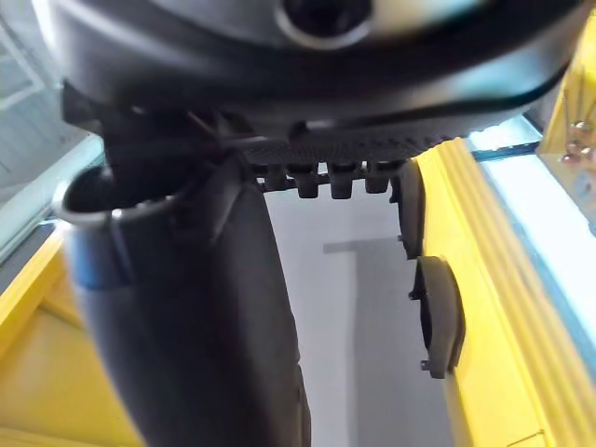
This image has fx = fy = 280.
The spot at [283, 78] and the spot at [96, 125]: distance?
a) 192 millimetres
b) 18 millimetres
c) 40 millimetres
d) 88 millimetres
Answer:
c)
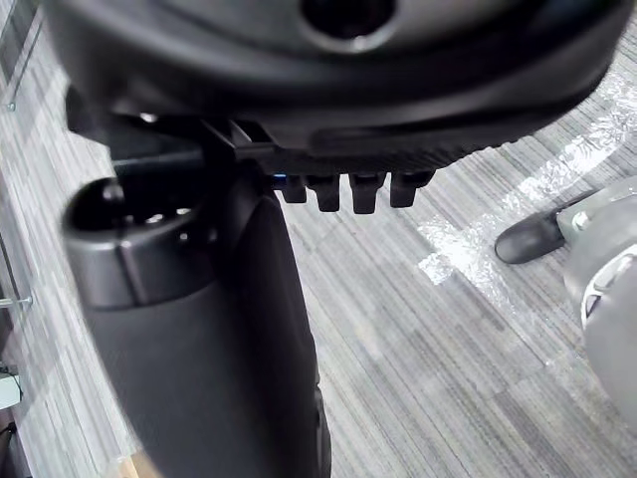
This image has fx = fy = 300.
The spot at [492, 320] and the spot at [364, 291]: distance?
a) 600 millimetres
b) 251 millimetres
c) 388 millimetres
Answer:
b)
